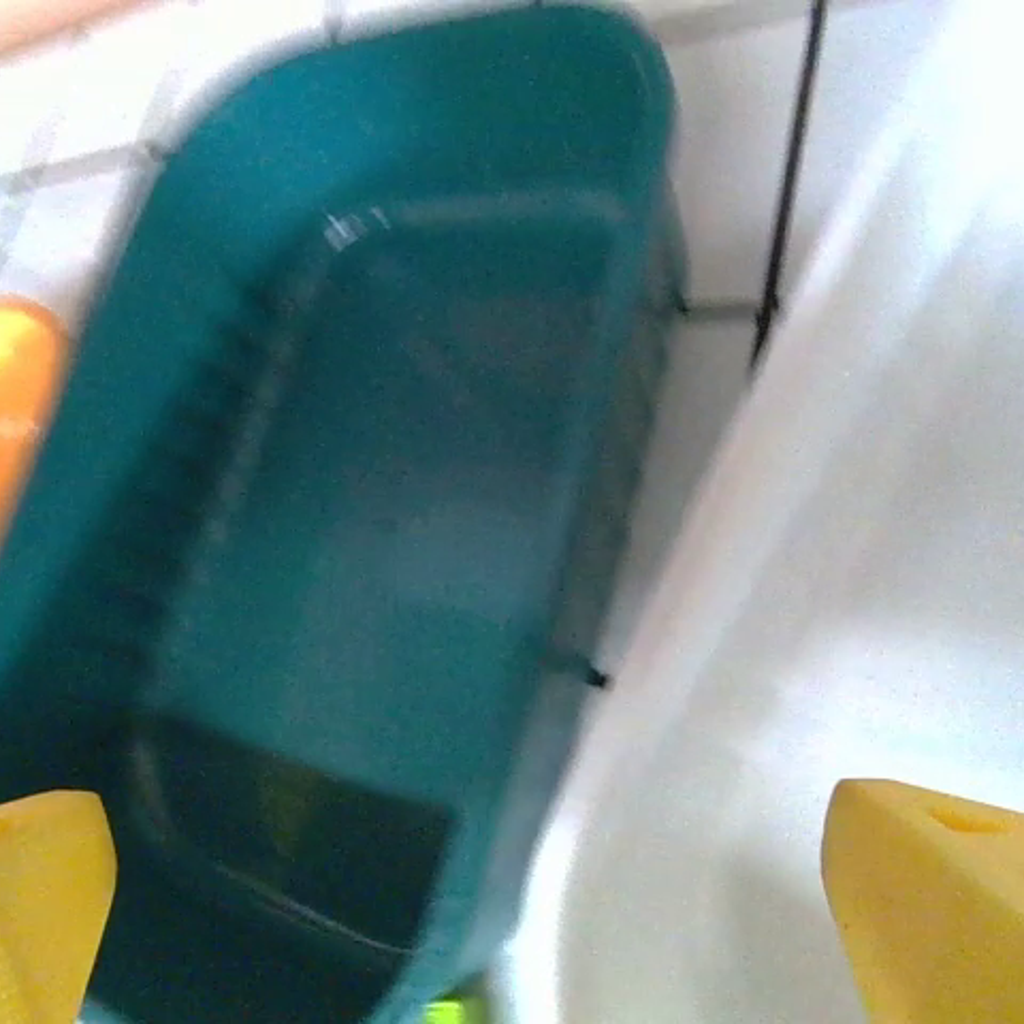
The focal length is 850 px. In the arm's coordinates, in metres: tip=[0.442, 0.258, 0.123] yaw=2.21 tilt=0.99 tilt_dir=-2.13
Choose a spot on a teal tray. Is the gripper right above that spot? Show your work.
Teal tray: pixel (382, 491)
Spot straight below the gripper: (622, 854)
Gap right in the image ≈ -0.080 m
Gap up in the image ≈ 0.105 m
Image right, in the arm's axes = (cos(yaw), sin(yaw)) = (cos(2.21), sin(2.21)) = (-0.597, 0.803)
Image up, in the arm's axes = (-sin(yaw), cos(yaw)) = (-0.803, -0.597)
Move = gap right × image right + gap up × image up = -0.080 × (-0.597, 0.803) + 0.105 × (-0.803, -0.597) = (-0.037, -0.127) m
Goal = tip + move = (0.442, 0.258) + (-0.037, -0.127) = (0.405, 0.131) m
Distance to move = √((-0.037)² + (-0.127)²) = 0.132 m
Lined up (within 0.02 m)? 0.132 ≥ 0.02, so no
